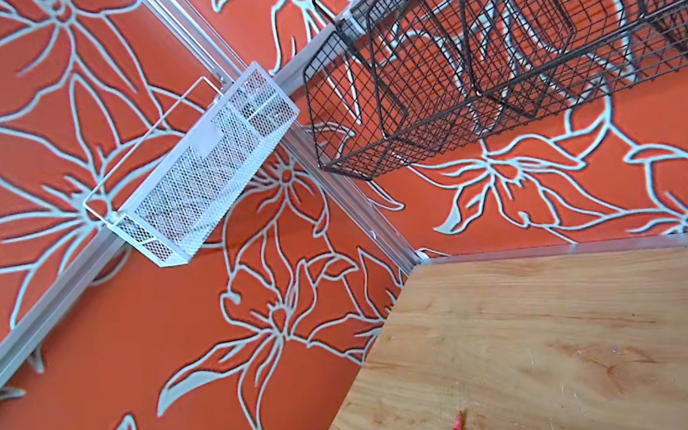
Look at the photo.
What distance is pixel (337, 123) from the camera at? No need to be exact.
0.73 m
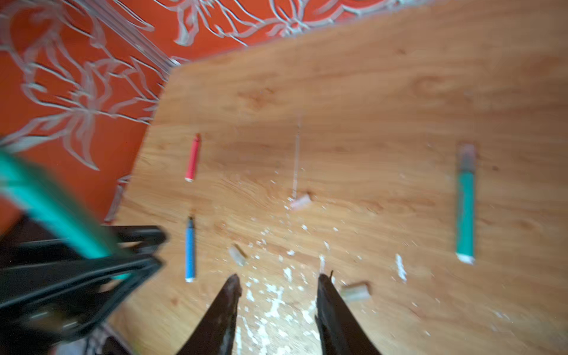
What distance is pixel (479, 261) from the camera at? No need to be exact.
0.23 m
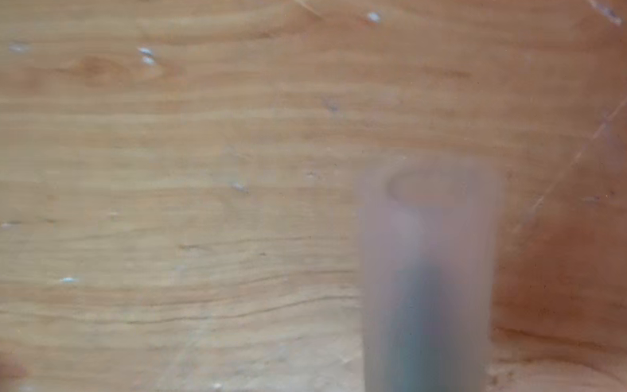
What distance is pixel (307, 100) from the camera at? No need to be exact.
0.13 m
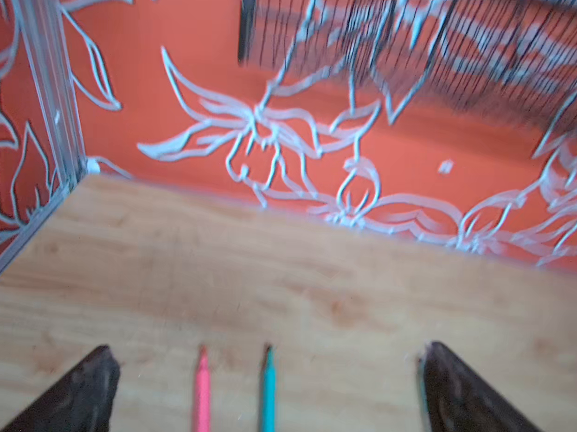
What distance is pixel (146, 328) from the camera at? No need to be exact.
0.36 m
